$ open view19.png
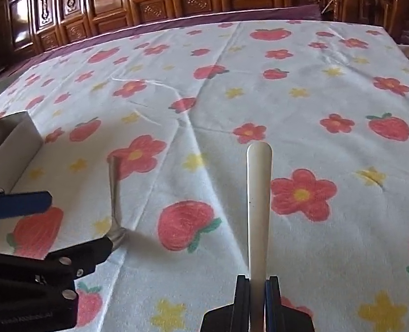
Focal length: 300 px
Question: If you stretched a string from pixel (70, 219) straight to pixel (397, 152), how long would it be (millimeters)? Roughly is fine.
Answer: 331 millimetres

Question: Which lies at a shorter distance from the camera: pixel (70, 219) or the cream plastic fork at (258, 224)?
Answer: The cream plastic fork at (258, 224)

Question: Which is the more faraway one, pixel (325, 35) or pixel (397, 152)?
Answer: Pixel (325, 35)

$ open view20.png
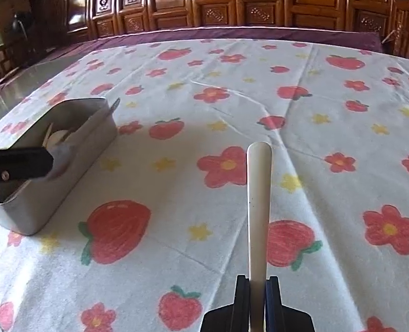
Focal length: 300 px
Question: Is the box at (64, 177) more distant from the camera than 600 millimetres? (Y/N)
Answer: N

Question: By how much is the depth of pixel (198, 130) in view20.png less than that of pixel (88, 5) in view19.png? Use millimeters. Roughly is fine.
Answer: 964 millimetres

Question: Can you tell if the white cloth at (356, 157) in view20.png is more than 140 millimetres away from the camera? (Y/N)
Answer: Y

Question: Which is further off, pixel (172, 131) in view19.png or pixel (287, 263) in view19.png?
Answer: Pixel (172, 131) in view19.png

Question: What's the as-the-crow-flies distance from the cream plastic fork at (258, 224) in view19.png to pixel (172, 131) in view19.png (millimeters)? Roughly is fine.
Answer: 230 millimetres

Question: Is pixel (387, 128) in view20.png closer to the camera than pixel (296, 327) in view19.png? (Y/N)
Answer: N

